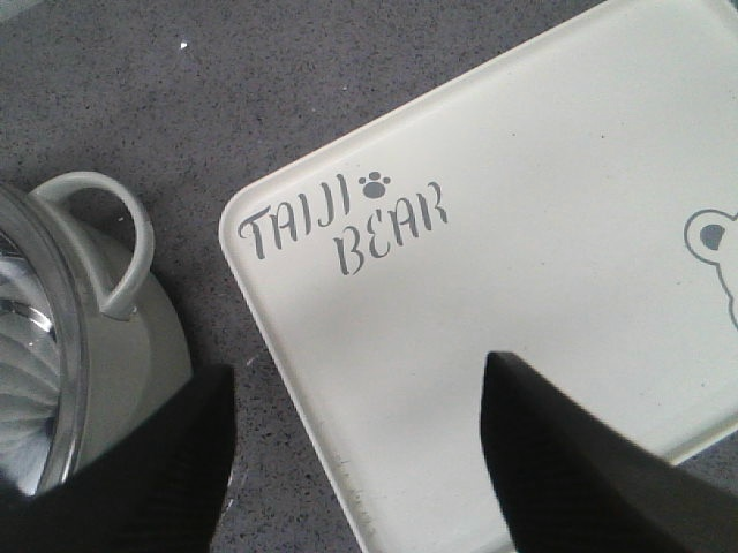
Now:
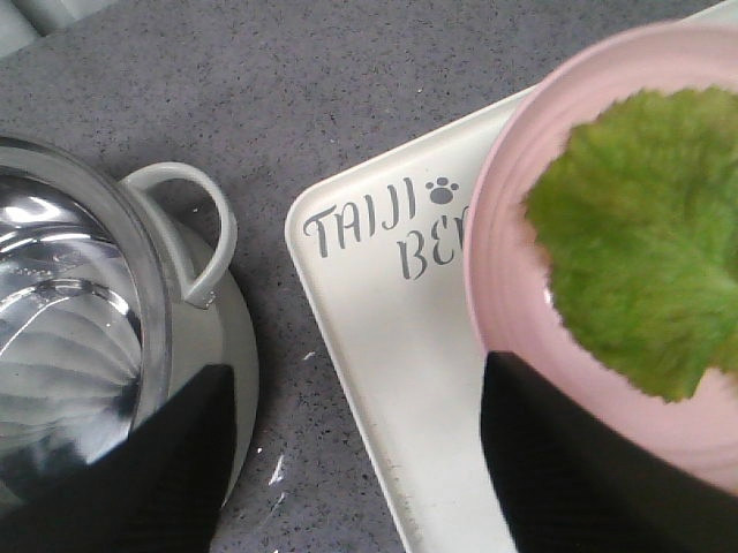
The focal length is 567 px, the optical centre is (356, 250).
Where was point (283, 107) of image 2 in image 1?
[208, 110]
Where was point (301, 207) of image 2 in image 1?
[235, 210]
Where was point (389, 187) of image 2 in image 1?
[322, 184]
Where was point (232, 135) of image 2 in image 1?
[156, 140]
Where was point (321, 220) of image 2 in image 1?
[255, 222]
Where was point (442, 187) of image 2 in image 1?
[374, 181]
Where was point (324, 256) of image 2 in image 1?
[261, 257]
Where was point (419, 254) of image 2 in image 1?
[356, 249]
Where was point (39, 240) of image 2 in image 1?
out of view
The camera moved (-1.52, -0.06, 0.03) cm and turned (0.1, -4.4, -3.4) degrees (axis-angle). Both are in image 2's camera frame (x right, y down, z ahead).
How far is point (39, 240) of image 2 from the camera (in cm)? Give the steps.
Match in image 1: out of view, so can't triangulate
Depth by eye ≈ 34.4 cm
